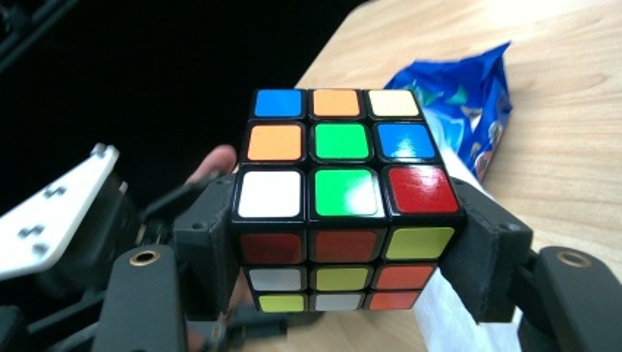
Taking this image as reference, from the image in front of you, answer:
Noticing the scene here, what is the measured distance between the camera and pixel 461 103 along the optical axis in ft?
0.864

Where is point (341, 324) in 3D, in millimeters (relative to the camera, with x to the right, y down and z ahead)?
(22, 107, 227)

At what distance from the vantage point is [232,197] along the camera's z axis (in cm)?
8.1

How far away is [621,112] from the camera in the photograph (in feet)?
0.627

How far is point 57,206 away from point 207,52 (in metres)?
1.019

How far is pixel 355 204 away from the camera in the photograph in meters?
0.078

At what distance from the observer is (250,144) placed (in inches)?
3.60

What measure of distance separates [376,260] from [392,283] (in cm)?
1.5

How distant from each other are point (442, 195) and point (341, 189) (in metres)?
0.025

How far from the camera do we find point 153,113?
3.187 feet

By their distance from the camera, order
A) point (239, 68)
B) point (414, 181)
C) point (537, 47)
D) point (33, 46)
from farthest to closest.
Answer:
point (239, 68)
point (33, 46)
point (537, 47)
point (414, 181)

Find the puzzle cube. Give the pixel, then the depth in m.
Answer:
[341, 195], 0.080 m

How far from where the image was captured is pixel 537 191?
7.64 inches

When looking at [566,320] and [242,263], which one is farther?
[242,263]

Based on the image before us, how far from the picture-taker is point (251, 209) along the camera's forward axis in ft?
0.253

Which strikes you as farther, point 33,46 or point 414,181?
point 33,46

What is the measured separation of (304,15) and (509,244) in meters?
1.308

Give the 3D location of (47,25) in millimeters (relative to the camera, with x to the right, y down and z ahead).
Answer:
(-679, -388, 820)
